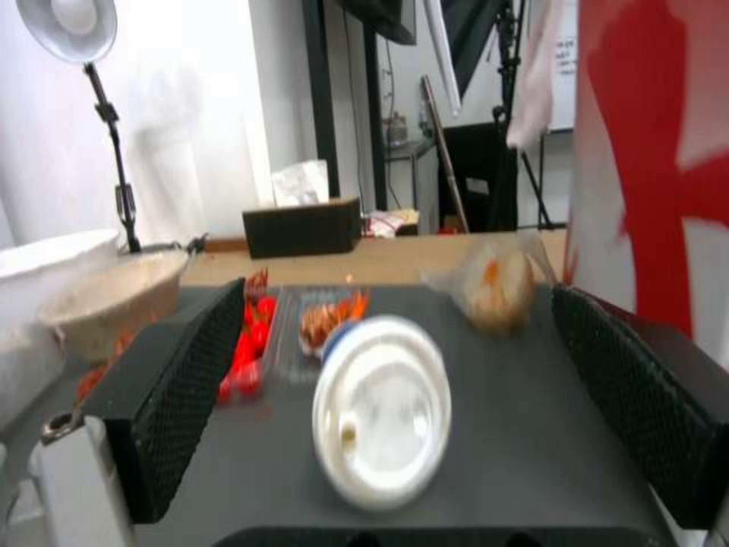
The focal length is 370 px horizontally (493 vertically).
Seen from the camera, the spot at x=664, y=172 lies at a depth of 19.5cm.
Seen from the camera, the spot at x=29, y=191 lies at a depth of 103.0cm.
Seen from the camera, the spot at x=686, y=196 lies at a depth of 18.3cm.
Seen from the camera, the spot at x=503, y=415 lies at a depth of 30.3cm.
